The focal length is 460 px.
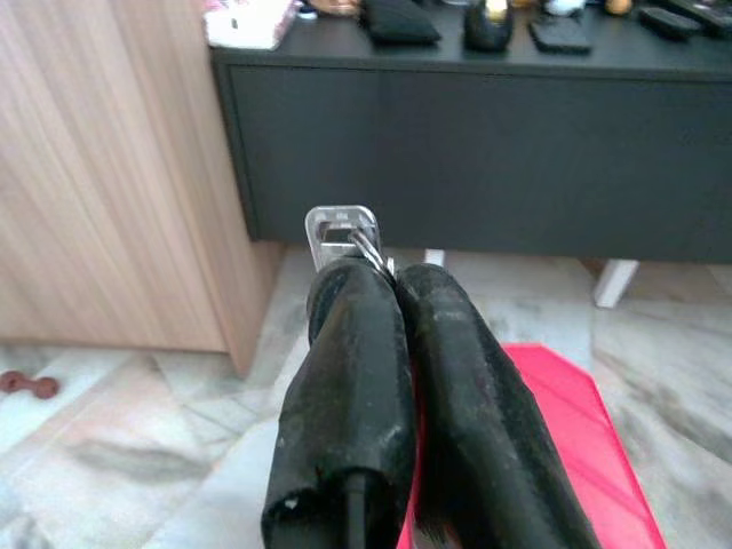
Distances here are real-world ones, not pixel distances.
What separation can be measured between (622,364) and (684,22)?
0.620 m

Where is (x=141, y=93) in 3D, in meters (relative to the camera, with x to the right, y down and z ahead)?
(-0.253, -0.193, 0.511)

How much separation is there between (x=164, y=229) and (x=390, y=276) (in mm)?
624

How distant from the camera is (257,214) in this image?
0.828 m

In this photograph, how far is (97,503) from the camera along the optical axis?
2.404 feet

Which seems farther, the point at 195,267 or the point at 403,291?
the point at 195,267

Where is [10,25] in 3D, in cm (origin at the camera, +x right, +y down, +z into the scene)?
(-36.5, -24.5, 47.1)

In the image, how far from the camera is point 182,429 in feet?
2.704

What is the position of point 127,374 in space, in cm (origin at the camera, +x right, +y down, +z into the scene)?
(-47.5, 21.7, 90.4)

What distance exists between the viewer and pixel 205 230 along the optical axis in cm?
67.6

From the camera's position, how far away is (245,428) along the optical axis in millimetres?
827

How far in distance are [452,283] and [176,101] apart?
58.5 cm

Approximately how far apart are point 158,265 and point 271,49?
0.360m

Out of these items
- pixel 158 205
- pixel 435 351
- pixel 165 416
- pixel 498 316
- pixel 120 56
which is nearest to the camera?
pixel 435 351

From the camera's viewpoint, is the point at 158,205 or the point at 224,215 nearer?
the point at 158,205

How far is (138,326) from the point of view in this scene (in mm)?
811

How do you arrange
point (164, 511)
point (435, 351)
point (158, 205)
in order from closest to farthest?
point (435, 351) → point (158, 205) → point (164, 511)

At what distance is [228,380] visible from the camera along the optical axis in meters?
0.897

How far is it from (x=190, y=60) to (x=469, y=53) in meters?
0.381

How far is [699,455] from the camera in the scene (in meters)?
0.796

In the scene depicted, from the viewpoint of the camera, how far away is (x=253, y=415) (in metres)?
0.844

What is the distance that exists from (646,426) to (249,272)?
0.792 metres

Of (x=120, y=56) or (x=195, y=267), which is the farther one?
(x=195, y=267)
